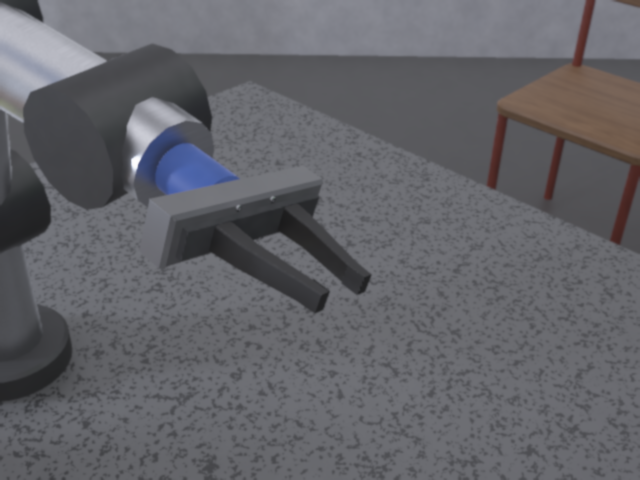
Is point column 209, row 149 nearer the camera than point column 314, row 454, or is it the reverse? point column 209, row 149
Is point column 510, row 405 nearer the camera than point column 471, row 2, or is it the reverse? point column 510, row 405
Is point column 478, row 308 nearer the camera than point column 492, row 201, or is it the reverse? point column 478, row 308
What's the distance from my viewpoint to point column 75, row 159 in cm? 60.3
